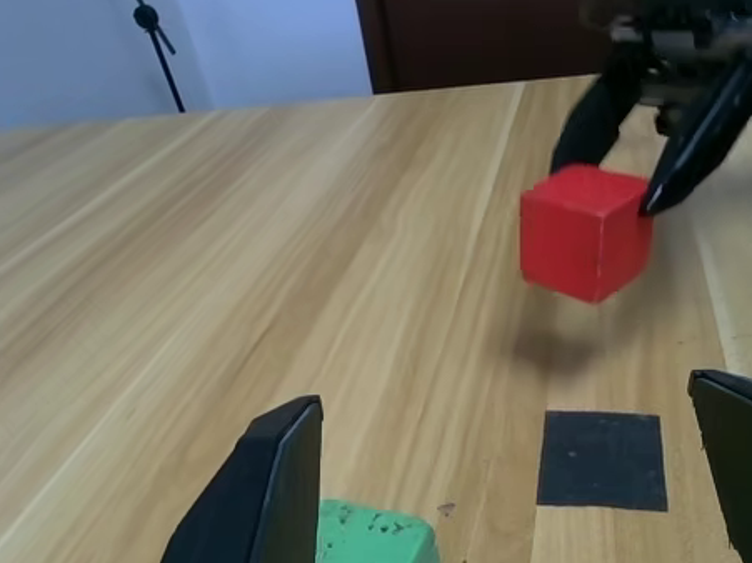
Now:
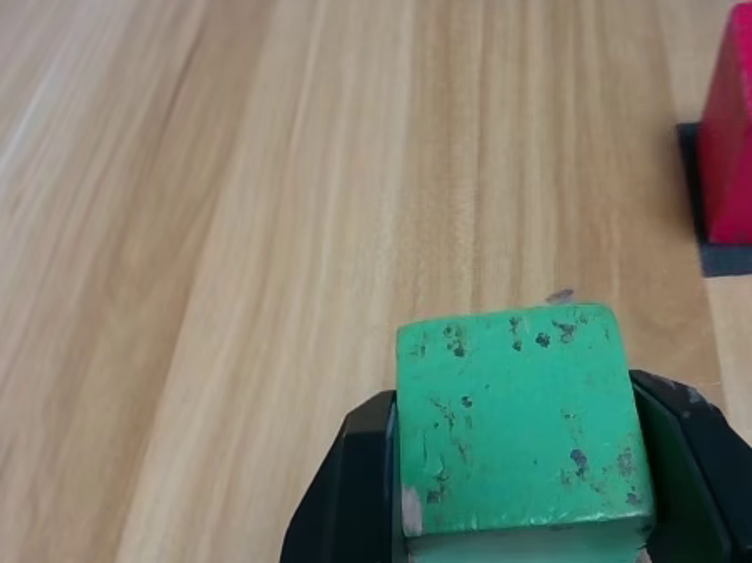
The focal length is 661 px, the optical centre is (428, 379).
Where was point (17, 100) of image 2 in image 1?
[148, 352]
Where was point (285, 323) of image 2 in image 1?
hidden
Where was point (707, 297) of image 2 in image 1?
[535, 516]
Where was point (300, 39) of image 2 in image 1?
[331, 334]
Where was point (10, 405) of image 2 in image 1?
[95, 535]
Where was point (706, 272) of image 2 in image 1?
[538, 501]
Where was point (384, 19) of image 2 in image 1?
[385, 327]
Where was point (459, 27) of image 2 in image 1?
[430, 337]
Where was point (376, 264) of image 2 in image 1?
[340, 475]
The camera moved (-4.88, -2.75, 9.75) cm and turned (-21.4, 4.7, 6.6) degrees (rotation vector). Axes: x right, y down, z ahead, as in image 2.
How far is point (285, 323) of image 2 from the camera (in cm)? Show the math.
Match in image 1: hidden, so can't triangulate
Depth ~ 17.8 cm
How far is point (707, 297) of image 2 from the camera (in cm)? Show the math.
Match in image 1: (535, 516)
Lens distortion: small
Without the rotation = (535, 516) rotated by (21.4, -4.7, -6.6) degrees = (480, 256)
Shift in x = 480 - 707 = -227 px
Pixels from centre = 480 - 428 = 52 px
Depth = (focal length * move right - pixels from centre * move ahead) / shift = (661 * (-4.88) - 52 * 9.75) / (-227) = (-3225.68 - 507) / (-227) = -3732.68 / (-227) = 16.4 cm
